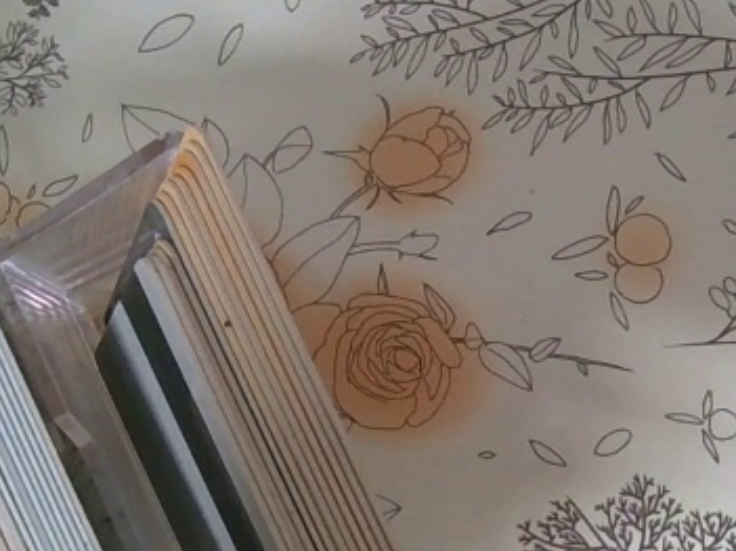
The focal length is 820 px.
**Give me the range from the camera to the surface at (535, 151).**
The surface at (535, 151) sits about 15.1 cm away.

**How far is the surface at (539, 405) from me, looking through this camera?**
I'd estimate 15.0 cm.

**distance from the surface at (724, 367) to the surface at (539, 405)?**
Straight line: 3.4 cm.

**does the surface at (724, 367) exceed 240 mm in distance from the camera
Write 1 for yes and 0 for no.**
0

